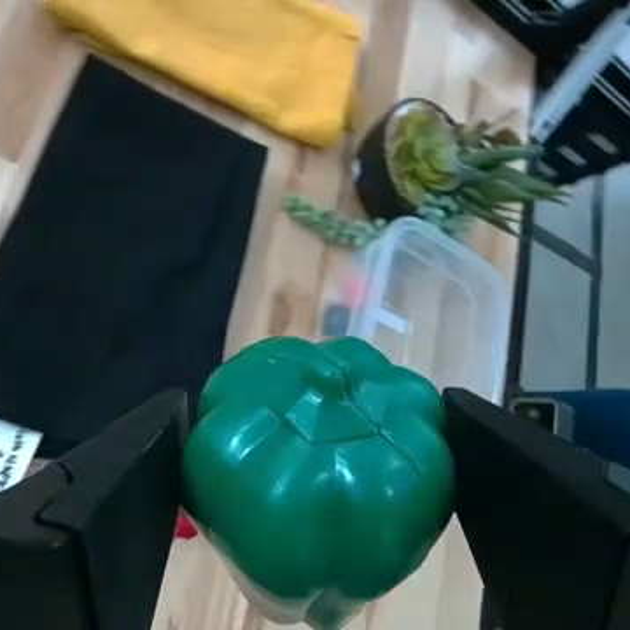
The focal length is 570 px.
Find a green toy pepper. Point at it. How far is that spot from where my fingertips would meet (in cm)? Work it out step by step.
Where the fingertips would meet: pixel (323, 419), depth ≈ 11.0 cm
Green toy pepper: pixel (319, 454), depth ≈ 8.3 cm
Forward = object depth - fingertip depth = 8.3 - 11.0 = -2.7 cm
Right of the fingertips ≈ -0.3 cm
Down from the fingertips ≈ 0.1 cm
Straight-line distance = √(forward² + right² + down²) = √((-2.7)² + (-0.3)² + 0.1²) = 2.7 cm
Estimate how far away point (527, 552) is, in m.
0.077
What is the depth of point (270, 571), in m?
0.081
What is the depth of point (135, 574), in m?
0.076
